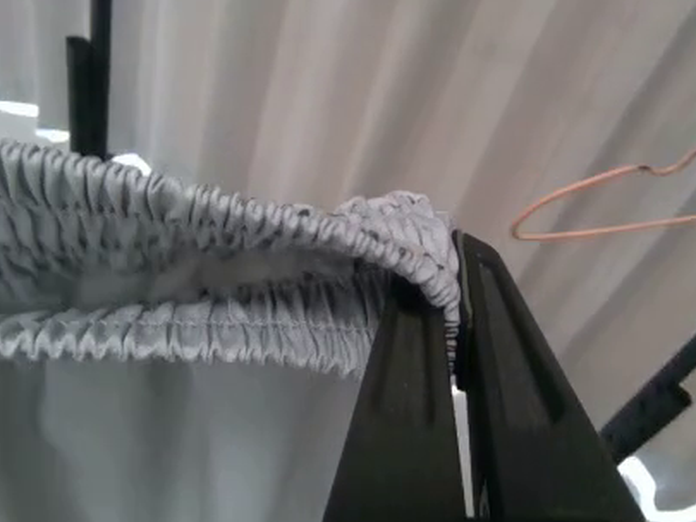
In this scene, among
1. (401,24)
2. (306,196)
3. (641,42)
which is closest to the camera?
(641,42)

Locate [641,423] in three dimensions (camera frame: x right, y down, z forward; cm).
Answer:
(29.6, 16.3, 52.9)

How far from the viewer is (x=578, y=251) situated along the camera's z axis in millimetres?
1158

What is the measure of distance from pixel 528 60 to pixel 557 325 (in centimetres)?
59.2

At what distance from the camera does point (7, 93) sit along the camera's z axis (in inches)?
68.13

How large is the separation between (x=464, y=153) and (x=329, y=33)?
1.286 ft

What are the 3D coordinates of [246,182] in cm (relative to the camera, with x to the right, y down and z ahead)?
(-27.1, -21.4, 154.8)

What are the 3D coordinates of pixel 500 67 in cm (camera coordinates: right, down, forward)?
(30.3, -38.2, 107.2)

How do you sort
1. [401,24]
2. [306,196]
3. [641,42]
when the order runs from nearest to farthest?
1. [641,42]
2. [401,24]
3. [306,196]

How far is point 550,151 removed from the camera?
1.10m

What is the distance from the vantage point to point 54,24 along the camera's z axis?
4.993ft

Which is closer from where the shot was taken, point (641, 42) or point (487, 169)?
point (641, 42)

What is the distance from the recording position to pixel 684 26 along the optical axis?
900 mm

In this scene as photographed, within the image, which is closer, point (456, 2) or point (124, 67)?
point (456, 2)

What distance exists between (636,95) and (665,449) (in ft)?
2.85

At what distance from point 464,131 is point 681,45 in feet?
1.40

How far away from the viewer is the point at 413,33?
1122 millimetres

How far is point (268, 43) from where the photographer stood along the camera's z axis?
4.271ft

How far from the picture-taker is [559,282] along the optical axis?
4.000 feet

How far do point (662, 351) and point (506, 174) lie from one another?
0.53m

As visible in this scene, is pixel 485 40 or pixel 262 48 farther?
pixel 262 48

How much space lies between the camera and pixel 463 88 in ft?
3.70

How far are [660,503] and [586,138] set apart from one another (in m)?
0.95
